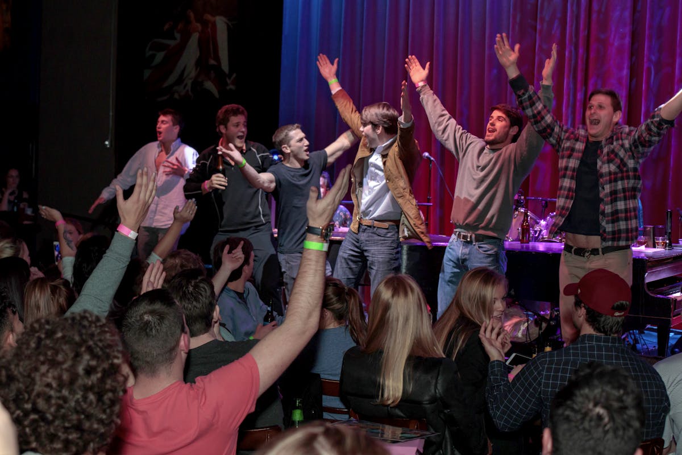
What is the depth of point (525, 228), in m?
6.012
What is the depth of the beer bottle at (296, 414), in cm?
252.3
